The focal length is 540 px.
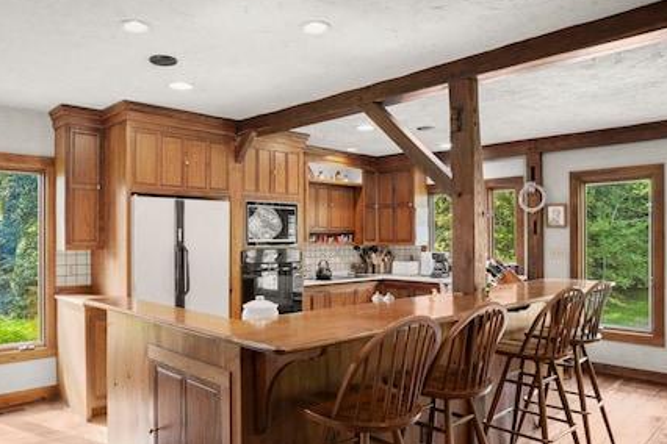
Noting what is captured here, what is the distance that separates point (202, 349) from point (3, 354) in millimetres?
3078

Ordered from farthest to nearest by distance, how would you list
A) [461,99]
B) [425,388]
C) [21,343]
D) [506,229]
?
[506,229] > [21,343] > [461,99] > [425,388]

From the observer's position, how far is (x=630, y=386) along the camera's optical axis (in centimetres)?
525

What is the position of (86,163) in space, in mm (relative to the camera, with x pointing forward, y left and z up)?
(4468, 2108, 500)

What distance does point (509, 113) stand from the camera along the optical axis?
5022mm

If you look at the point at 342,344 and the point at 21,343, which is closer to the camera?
the point at 342,344

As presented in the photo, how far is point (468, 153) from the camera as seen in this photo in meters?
3.51

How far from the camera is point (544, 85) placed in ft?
13.8

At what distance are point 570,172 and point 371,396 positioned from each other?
15.7 ft

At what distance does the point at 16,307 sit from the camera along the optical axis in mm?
4401

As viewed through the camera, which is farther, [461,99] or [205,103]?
[205,103]

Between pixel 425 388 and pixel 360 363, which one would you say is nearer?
pixel 360 363

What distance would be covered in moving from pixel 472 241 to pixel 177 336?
2.02 metres

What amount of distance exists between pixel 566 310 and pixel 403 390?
1487 millimetres

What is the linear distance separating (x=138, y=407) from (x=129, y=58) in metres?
2.10

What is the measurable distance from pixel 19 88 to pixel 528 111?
4.16 meters

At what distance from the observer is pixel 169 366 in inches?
92.1

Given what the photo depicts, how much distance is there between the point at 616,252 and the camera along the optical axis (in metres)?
5.87

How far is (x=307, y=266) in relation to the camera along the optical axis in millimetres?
6841

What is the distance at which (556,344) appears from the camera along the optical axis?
303cm

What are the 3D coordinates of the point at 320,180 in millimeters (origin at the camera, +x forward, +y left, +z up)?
(6616, 176, 495)

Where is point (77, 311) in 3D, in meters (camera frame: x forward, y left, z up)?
(4.12, 2.06, -0.72)

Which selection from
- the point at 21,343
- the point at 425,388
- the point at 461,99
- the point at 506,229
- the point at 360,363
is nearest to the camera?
the point at 360,363
